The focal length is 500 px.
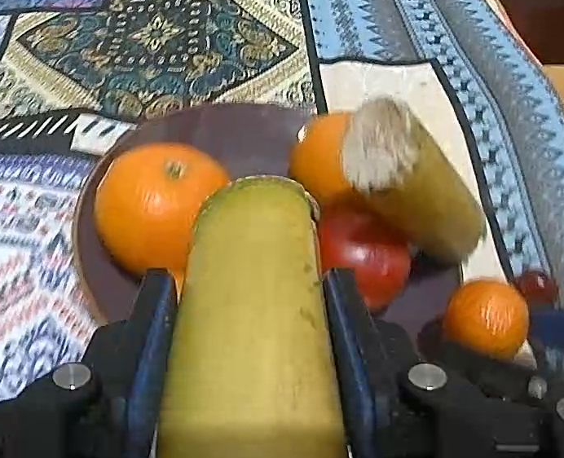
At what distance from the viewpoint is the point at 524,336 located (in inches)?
7.31

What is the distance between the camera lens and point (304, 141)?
0.246 meters

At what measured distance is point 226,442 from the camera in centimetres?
8.0

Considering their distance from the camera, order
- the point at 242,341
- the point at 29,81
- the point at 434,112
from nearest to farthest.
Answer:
the point at 242,341
the point at 29,81
the point at 434,112

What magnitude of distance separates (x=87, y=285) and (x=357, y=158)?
12.0cm

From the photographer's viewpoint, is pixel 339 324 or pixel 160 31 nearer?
pixel 339 324

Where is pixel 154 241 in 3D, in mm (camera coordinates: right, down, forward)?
(-51, 6, 196)

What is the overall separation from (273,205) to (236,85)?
20.4 centimetres

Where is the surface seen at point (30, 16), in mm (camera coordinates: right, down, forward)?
(-193, -158, 324)

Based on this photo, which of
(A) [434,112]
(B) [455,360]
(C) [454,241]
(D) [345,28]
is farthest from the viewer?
(D) [345,28]

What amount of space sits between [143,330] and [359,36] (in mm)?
332

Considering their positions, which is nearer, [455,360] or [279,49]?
[455,360]

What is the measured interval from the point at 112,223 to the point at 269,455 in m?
0.142

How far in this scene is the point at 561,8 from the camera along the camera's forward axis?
1.744 metres

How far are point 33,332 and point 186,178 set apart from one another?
99mm

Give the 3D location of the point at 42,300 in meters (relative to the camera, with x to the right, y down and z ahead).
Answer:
(-0.109, 0.036, 0.212)

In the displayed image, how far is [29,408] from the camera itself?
2.74 inches

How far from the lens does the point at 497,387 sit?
0.162 meters

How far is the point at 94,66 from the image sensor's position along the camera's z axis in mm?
296

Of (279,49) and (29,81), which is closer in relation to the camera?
(29,81)

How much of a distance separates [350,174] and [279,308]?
0.091 metres

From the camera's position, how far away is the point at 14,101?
0.912 feet

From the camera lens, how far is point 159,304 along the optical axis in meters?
0.105
